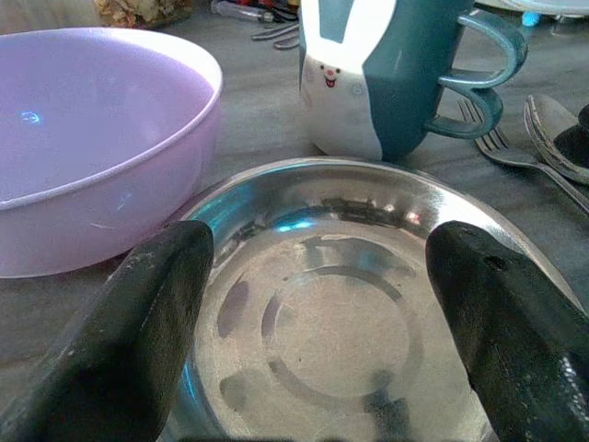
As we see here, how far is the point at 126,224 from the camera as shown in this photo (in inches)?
4.91

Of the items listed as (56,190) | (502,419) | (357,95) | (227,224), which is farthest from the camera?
(357,95)

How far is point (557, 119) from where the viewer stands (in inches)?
10.04

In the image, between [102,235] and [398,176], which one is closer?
[102,235]

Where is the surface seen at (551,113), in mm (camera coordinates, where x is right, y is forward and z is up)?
(178, 261, 75)

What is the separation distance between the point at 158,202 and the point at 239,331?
5.5cm

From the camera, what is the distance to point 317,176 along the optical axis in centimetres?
16.9

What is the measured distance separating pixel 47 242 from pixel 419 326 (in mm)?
130

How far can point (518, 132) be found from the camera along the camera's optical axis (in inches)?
9.64

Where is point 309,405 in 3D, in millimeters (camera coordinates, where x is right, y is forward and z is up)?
(3, 121, -62)

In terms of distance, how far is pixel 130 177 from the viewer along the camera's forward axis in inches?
4.37

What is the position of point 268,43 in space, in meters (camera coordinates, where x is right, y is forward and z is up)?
(-0.031, 0.350, 0.166)

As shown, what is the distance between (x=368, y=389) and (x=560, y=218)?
138 mm

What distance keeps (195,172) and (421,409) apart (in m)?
0.115

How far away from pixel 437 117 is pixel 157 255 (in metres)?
0.158

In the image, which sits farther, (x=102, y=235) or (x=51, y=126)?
(x=51, y=126)

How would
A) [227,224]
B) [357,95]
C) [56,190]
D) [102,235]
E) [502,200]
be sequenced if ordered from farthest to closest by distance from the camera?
[502,200], [357,95], [227,224], [102,235], [56,190]

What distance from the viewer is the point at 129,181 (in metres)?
0.112

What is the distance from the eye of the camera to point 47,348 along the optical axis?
130 mm

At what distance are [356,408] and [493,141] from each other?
18.9 centimetres

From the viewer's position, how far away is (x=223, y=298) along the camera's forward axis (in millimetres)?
141

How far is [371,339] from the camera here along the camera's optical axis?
0.453 ft

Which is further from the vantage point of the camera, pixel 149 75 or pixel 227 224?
pixel 149 75
